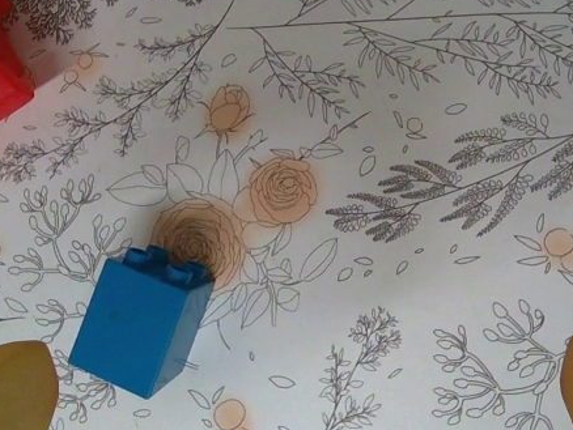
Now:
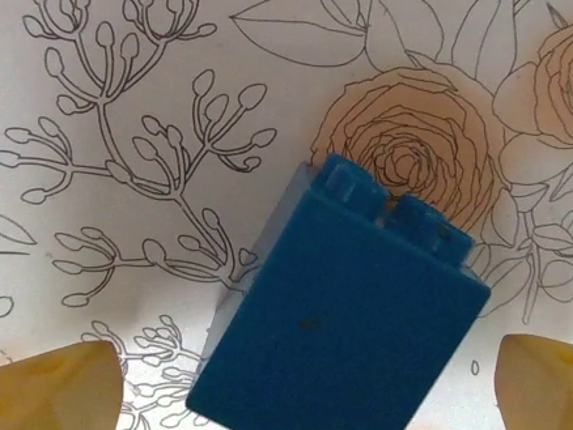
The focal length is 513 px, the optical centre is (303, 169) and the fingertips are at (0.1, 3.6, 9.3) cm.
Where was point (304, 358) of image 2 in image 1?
[114, 335]
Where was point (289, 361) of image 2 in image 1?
[108, 337]
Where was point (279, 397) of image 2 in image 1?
[106, 355]
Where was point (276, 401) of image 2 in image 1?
[105, 357]
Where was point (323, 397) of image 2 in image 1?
[124, 352]
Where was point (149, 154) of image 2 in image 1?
[76, 259]
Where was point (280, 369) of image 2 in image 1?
[105, 341]
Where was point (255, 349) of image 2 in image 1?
[93, 333]
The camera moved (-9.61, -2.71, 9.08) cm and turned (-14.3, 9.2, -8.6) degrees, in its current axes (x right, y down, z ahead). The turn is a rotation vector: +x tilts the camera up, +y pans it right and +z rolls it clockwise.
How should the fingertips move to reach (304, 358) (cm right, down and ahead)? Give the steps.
In image 1: (114, 335)
Lens distortion: small
Without the rotation = (114, 335) rotated by (14.3, -9.2, 8.6) degrees = (10, 172)
Disparity in x = 10 − 304 = -294 px
Pixels from centre = 10 − 303 = -293 px
Depth = (focal length × move right − pixels from centre × move ahead) / disparity = (513 × (-9.61) − (-293) × 9.08) / (-294) = (-4929.93 − (-2660.44)) / (-294) = -2269.49 / (-294) = 7.7 cm
Right of the camera = (x − centre x) × depth / focal length = (304 − 303) × 7.7 / 513 = 0.0 cm
Down from the camera = (y − centre y) × depth / focal length = (358 − 169) × 7.7 / 513 = 2.8 cm
Offset = (right, down, depth) − fingertips = (0.0, 2.8, 7.7) − (0.1, 3.6, 9.3) = (-0.1, -0.8, -1.6) cm
If I closed now, would that point be between the fingertips? maybe
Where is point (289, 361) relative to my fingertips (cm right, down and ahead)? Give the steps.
In image 1: (108, 337)
Lens distortion: small
Without the rotation = (108, 337) rotated by (14.3, -9.2, 8.6) degrees = (3, 173)
Disparity in x = 3 − 289 = -286 px
Pixels from centre = 3 − 303 = -300 px
Depth = (focal length × move right − pixels from centre × move ahead) / disparity = (513 × (-9.61) − (-300) × 9.08) / (-286) = (-4929.93 − (-2724)) / (-286) = -2205.93 / (-286) = 7.7 cm
Right of the camera = (x − centre x) × depth / focal length = (289 − 303) × 7.7 / 513 = -0.2 cm
Down from the camera = (y − centre y) × depth / focal length = (361 − 169) × 7.7 / 513 = 2.9 cm
Offset = (right, down, depth) − fingertips = (-0.2, 2.9, 7.7) − (0.1, 3.6, 9.3) = (-0.3, -0.7, -1.6) cm
If I closed now, would that point be between the fingertips? maybe
